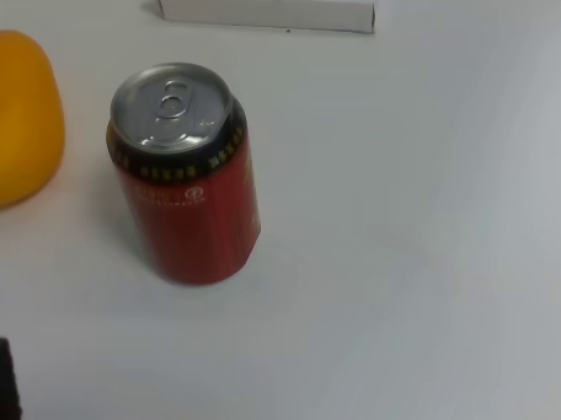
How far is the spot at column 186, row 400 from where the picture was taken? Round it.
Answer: Estimated at 0.38 metres.
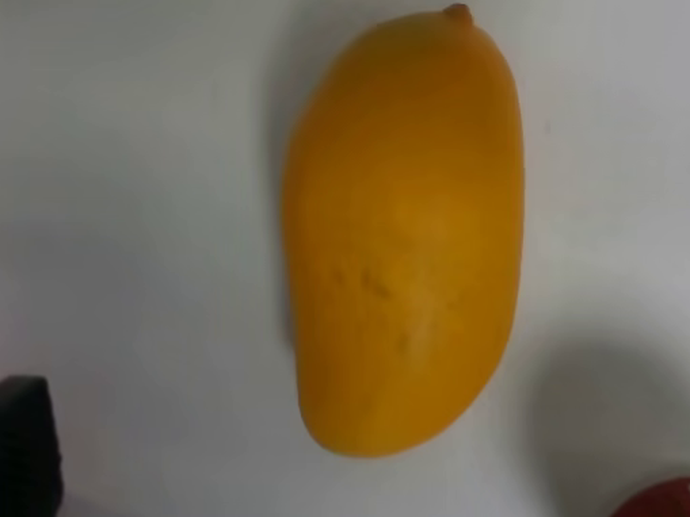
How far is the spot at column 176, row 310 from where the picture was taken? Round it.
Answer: Estimated at 0.26 metres.
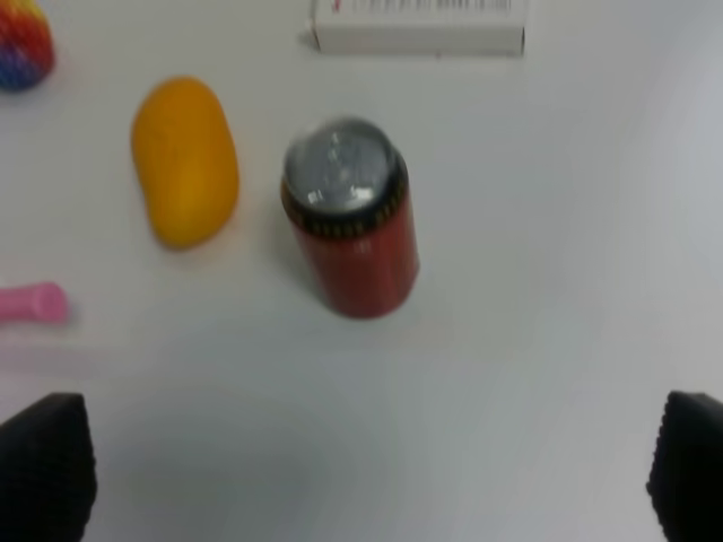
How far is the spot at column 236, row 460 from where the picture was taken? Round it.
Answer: Estimated at 0.38 metres.
